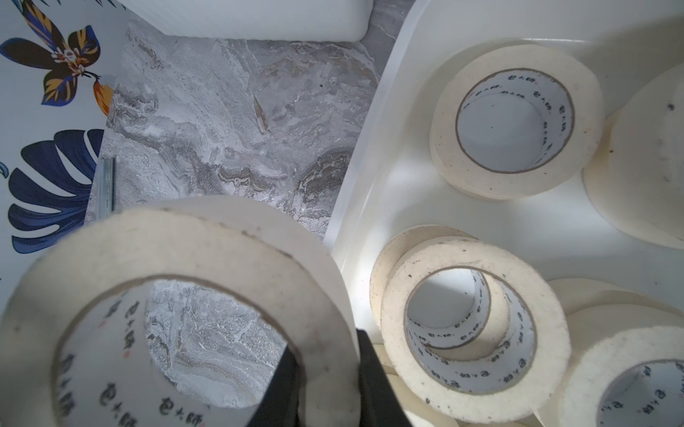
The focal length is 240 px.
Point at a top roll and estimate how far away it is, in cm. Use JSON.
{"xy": [518, 117], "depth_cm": 22.7}
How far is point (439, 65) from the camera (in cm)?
24.7
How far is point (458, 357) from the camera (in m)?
0.193
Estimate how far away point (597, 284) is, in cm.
18.8
